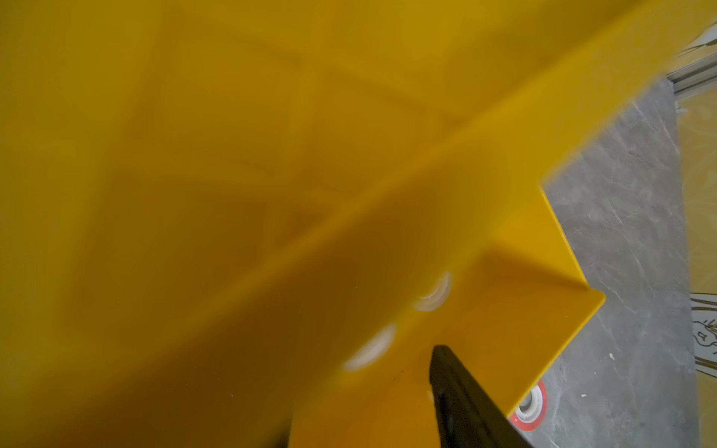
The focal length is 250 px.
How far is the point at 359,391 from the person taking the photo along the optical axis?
0.521ft

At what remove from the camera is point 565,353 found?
0.309 metres

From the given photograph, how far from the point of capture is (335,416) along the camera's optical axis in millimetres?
153

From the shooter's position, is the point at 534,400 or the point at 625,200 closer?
the point at 534,400

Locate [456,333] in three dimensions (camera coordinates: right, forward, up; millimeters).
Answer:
(65, 169, -73)

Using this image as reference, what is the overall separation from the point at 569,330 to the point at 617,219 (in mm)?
358

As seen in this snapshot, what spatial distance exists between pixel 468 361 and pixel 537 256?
7.7 cm

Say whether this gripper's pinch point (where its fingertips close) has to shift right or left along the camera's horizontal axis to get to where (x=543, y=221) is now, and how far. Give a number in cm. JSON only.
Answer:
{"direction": "right", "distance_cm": 10.6}

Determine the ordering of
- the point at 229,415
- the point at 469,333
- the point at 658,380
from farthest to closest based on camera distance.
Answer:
1. the point at 658,380
2. the point at 469,333
3. the point at 229,415

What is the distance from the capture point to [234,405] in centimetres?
6.2

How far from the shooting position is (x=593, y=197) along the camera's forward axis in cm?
35.4

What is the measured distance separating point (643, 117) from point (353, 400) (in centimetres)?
59.7

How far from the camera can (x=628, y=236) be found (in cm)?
36.6

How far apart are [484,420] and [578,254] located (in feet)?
1.236

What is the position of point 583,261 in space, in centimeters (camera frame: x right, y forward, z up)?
(29.9, 33.4, -5.6)

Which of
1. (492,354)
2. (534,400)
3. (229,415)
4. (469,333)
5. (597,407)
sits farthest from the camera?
(597,407)

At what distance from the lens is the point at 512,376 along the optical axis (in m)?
0.124

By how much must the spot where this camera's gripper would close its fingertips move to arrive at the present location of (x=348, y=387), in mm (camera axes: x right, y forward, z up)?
(-8, 62, -49)

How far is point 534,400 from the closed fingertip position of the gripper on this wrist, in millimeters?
307

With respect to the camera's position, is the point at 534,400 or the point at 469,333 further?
the point at 534,400

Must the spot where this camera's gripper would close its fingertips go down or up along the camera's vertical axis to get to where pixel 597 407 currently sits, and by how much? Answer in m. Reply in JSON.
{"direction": "down", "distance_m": 0.174}

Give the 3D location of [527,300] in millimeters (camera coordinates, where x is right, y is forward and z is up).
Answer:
(107, 161, -50)

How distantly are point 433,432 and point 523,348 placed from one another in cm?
6.2

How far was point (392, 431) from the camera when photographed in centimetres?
13.6

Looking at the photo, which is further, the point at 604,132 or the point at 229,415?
the point at 604,132

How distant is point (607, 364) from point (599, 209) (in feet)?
0.638

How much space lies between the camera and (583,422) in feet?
1.004
